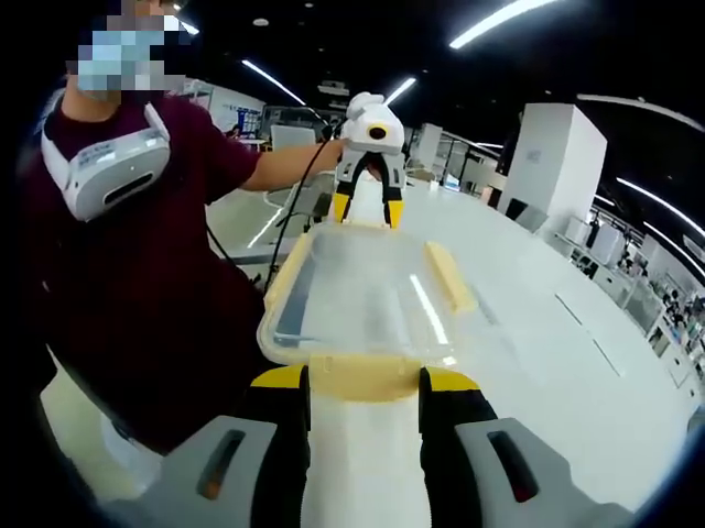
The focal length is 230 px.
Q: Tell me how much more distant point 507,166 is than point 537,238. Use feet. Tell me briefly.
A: 6.3 ft.
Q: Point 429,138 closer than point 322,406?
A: Nope
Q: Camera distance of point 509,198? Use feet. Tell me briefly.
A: Roughly 9.4 ft from the viewpoint.
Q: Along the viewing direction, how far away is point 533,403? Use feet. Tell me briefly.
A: Maybe 0.6 ft.
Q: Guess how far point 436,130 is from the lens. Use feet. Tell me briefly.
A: About 18.1 ft from the camera.
